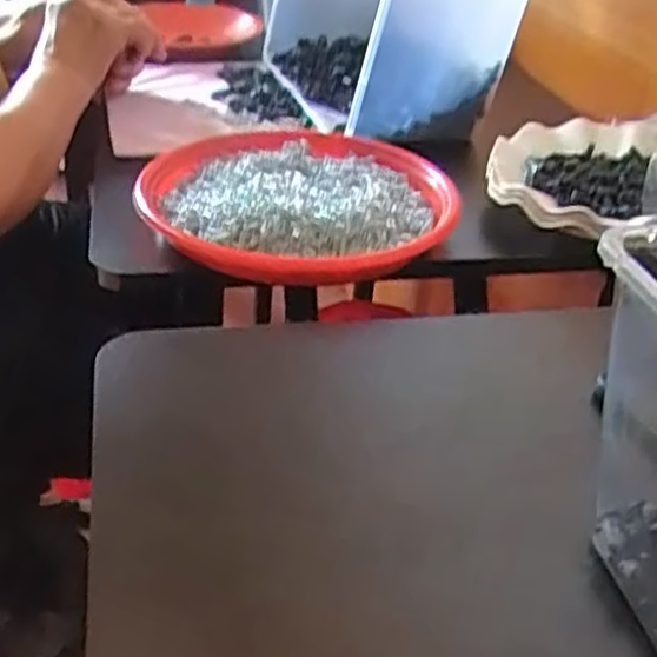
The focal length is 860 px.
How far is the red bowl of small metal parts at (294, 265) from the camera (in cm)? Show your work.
Edges: (133, 206), (462, 206)
Physical size ≈ 25.5 cm
Size in pixels = 462 − 133 = 329 px
Distance from the camera = focal length × physical size / size in pixels = 860 × 25.5 / 329 = 66.7 cm
